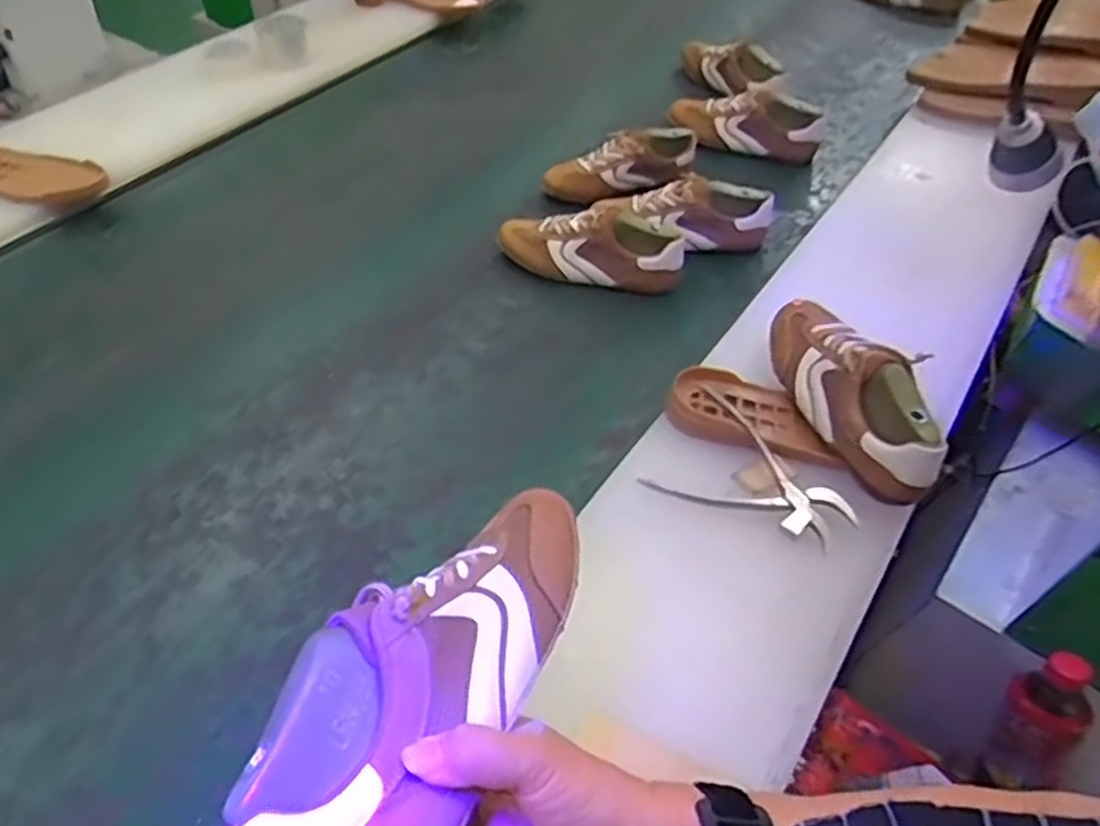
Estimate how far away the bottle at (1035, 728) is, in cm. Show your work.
Edges: (1071, 652), (1016, 789)
Actual span across the line of sight ≈ 13.6 cm
Span in the image = √((1071 − 1016)² + (789 − 652)²) = 148 px
Focal length ≈ 770 px
Depth = focal length × actual span / span in the image = 770 × 13.6 / 148 = 70.8 cm
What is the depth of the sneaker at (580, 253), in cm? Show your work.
Edges: (498, 230), (684, 257)
Actual span across the line of sight ≈ 24.9 cm
Span in the image = √((684 − 498)² + (257 − 230)²) = 188 px
Depth = focal length × actual span / span in the image = 770 × 24.9 / 188 = 102.0 cm
